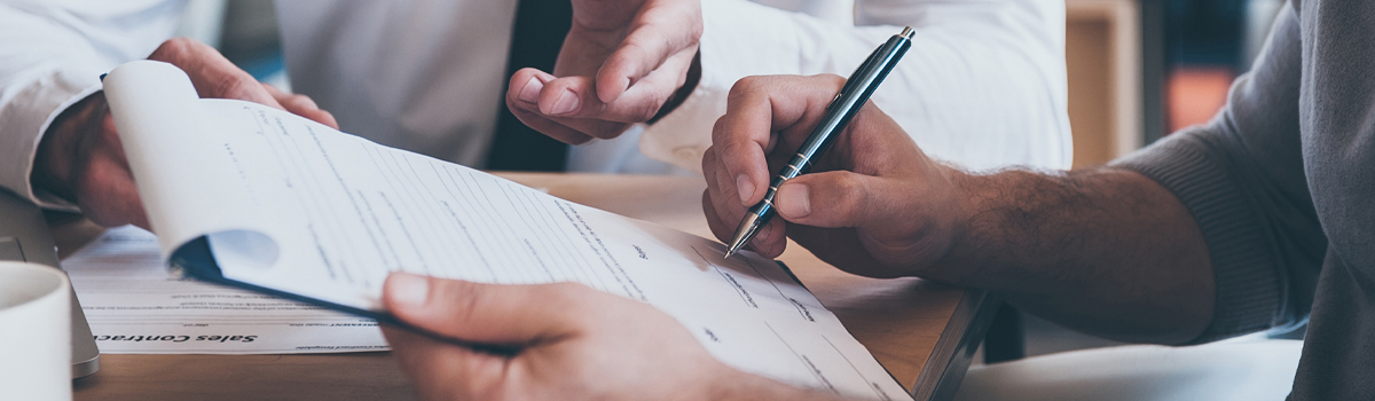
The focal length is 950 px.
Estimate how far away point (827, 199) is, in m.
0.395
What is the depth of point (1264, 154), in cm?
54.7
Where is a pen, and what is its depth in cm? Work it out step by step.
Position in the image: (827, 128)
Opposite edges: (727, 254), (908, 26)
Size in the image = sqrt((908 - 727)^2 + (254 - 26)^2) = 291 px
Real size: about 13.3 cm
Depth = focal length * real size / size in the image = 950 * 13.3 / 291 = 43.4 cm
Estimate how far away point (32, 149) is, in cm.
54.9
